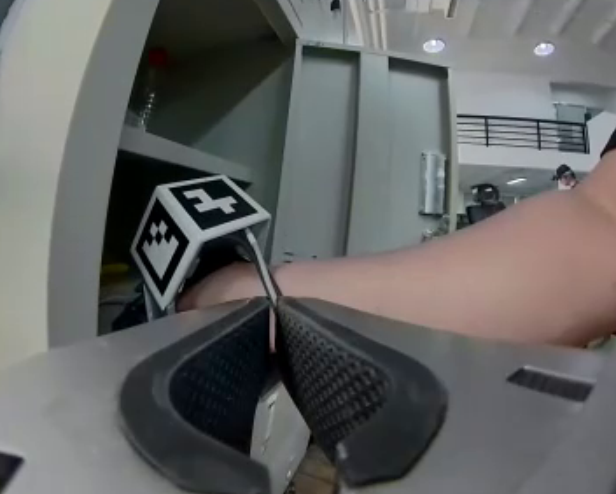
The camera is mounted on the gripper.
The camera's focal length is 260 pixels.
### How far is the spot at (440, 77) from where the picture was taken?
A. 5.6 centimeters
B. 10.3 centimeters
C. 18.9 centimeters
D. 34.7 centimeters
D.

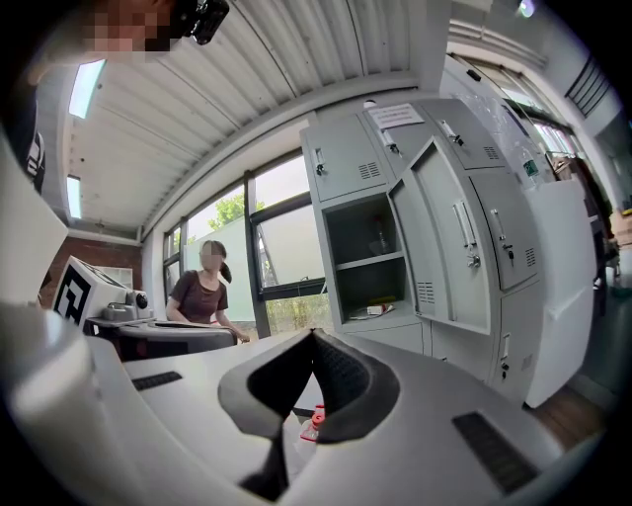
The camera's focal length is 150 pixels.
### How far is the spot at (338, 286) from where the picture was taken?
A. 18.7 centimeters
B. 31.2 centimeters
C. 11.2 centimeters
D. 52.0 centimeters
D.

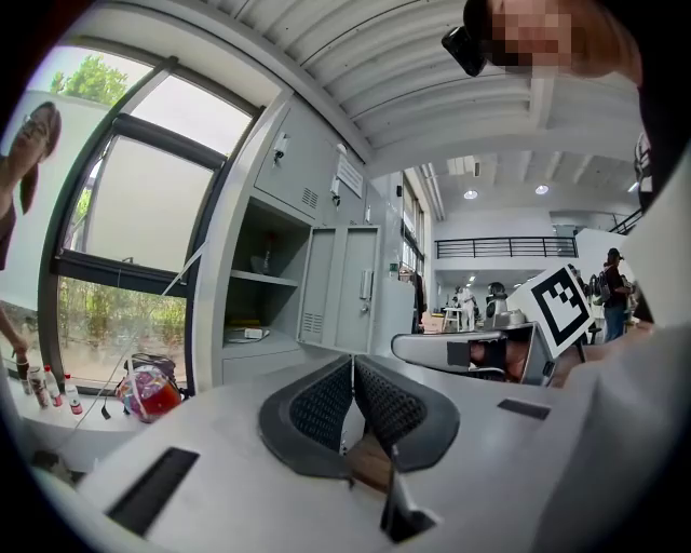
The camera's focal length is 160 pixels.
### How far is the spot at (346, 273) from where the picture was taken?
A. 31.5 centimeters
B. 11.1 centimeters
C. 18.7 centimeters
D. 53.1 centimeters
D.

